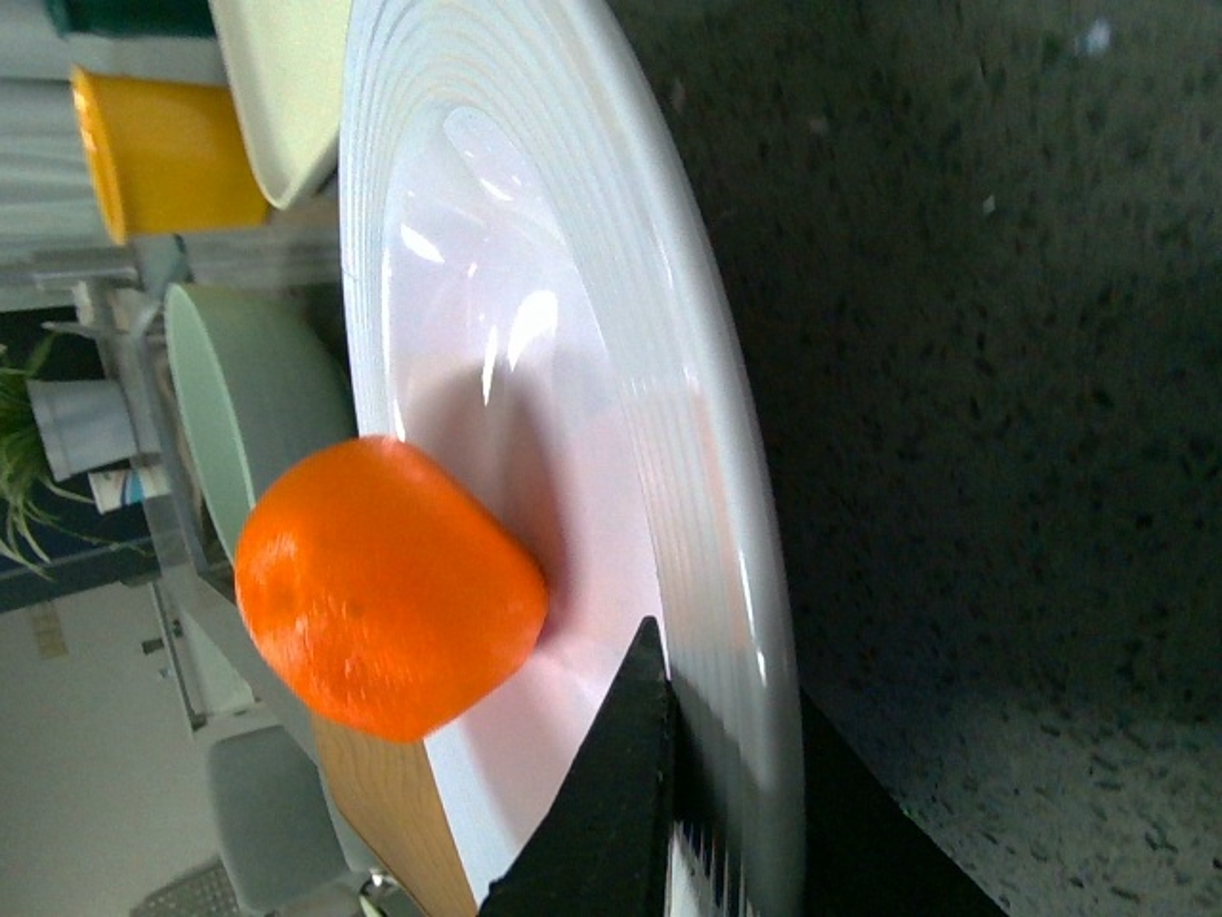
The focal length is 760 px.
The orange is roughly 0.064 meters across.
